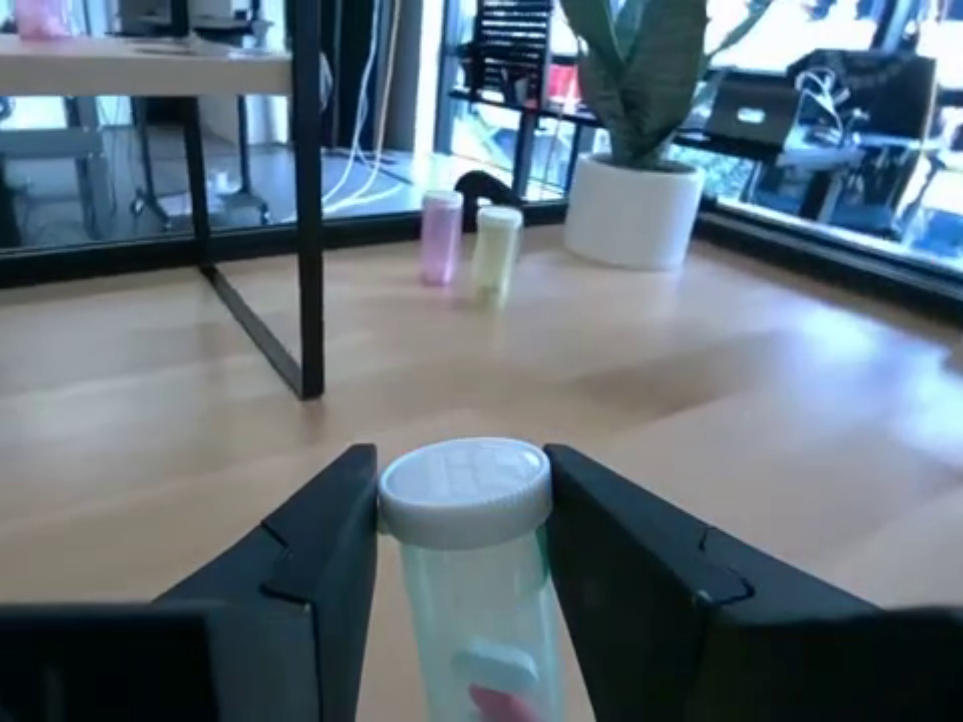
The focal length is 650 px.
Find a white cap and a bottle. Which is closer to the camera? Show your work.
White cap: at (462, 488), depth ≈ 9.5 cm
Bottle: at (440, 207), depth ≈ 42.7 cm
Compare the depths: 9.5 < 42.7
Closer to the camera: white cap
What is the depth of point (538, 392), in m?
0.329
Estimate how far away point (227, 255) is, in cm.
47.6
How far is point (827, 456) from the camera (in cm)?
29.0
